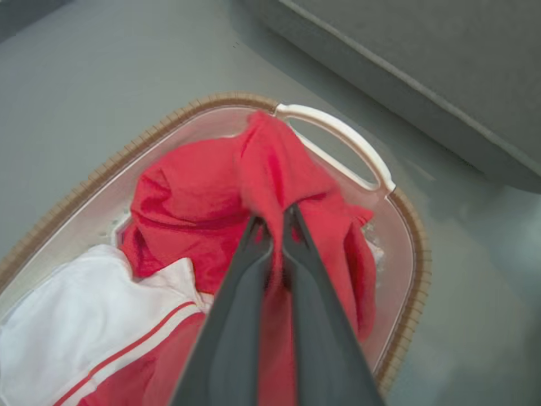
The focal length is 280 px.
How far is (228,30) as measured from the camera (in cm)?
44.1

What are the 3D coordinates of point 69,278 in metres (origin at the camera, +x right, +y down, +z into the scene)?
(-0.146, 0.055, 0.196)

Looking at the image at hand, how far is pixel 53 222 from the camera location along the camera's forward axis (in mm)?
184

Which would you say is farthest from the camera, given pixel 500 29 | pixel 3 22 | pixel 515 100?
pixel 3 22

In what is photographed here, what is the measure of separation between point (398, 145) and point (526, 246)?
228 millimetres

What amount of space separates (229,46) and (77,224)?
0.36 meters

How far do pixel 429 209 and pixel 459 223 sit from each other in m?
0.05

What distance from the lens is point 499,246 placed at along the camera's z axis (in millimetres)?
376

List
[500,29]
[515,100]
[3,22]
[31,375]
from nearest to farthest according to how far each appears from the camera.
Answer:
[31,375] → [500,29] → [515,100] → [3,22]

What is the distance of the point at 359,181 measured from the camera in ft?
0.76

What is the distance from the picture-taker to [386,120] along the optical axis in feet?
1.36

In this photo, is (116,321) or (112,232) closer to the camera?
(116,321)

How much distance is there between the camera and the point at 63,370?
18.2 cm

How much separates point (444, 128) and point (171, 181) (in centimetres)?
31.7

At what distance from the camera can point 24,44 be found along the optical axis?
38.8 centimetres

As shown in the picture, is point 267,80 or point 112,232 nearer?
point 112,232

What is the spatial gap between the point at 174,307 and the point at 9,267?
0.360 ft

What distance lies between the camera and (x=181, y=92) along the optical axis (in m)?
0.39

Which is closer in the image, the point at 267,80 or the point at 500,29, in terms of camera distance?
the point at 500,29

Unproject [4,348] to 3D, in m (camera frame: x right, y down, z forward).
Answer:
(-0.173, 0.095, 0.169)

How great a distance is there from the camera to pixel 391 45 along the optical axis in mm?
283

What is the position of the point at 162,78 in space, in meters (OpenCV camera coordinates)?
(-0.159, -0.184, 0.396)

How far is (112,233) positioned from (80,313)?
6.5 centimetres
